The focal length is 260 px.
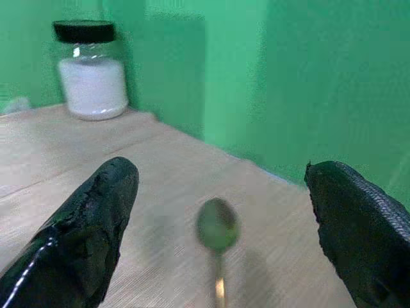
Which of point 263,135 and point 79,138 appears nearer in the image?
point 263,135

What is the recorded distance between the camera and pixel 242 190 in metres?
0.304

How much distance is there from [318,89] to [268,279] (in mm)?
178

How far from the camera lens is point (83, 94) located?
17.23 inches

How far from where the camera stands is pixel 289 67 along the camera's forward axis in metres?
0.264

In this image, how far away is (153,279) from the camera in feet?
0.673

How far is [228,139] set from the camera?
0.358 metres

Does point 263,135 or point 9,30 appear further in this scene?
point 9,30

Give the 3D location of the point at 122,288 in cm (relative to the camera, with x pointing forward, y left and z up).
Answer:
(19.9, 6.4, -10.6)

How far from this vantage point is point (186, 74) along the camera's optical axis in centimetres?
37.3

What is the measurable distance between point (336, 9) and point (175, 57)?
0.724ft

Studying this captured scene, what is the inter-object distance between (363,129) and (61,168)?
1.134ft

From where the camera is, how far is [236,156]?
1.178ft

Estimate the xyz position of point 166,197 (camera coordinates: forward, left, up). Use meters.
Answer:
(0.290, 0.044, -0.051)

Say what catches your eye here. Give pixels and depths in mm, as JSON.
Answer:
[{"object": "spoon", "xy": [218, 241], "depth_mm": 237}]

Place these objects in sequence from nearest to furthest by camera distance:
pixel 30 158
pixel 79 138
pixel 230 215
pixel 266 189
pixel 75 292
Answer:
pixel 75 292, pixel 230 215, pixel 266 189, pixel 30 158, pixel 79 138

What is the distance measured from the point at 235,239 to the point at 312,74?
174 millimetres

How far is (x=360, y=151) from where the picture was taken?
0.243 metres
